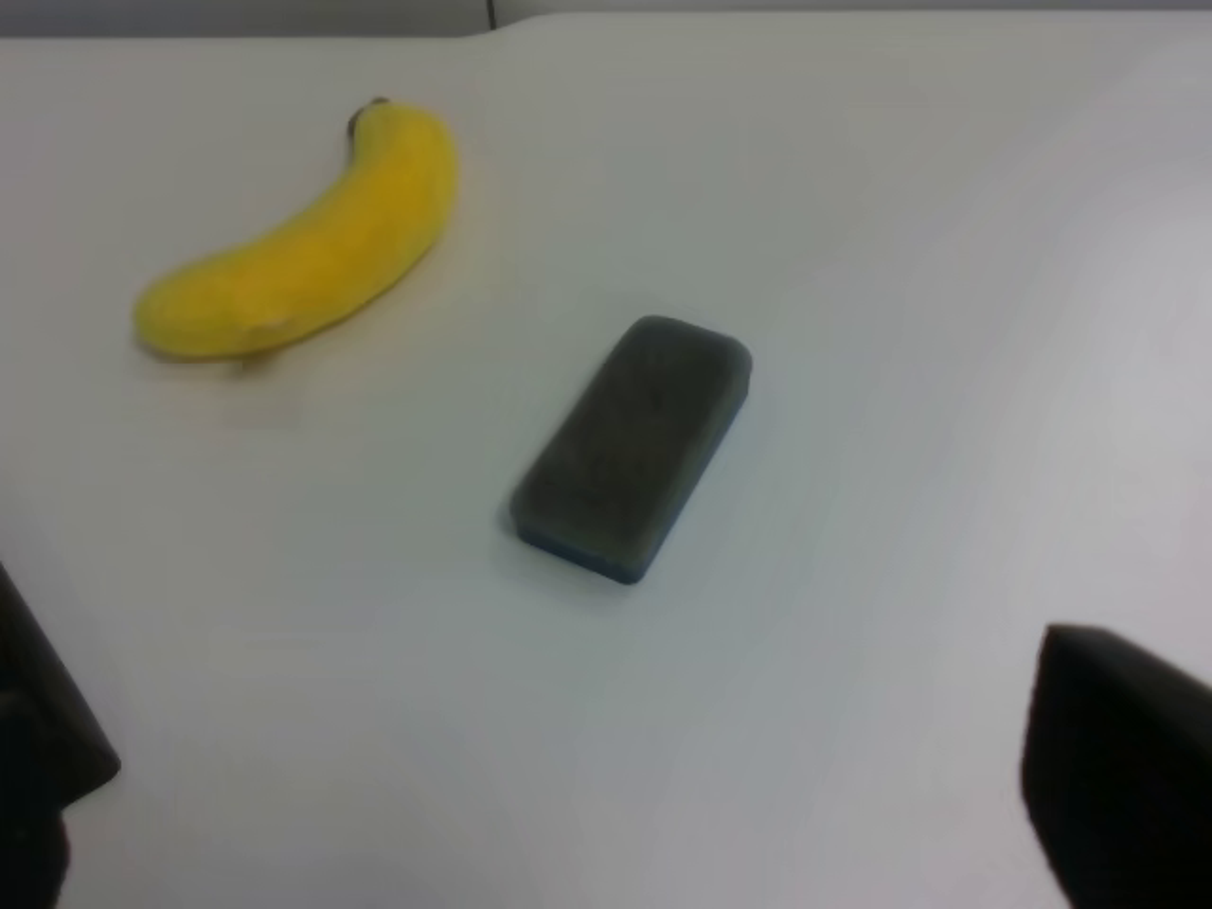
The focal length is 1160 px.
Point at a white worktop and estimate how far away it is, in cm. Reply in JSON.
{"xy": [909, 285], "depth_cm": 50.3}
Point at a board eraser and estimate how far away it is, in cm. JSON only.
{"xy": [635, 445], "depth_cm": 43.4}
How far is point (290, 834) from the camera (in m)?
0.37
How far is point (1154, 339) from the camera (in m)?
0.48
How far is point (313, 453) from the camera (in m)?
0.46
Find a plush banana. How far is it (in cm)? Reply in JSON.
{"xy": [305, 235], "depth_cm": 48.9}
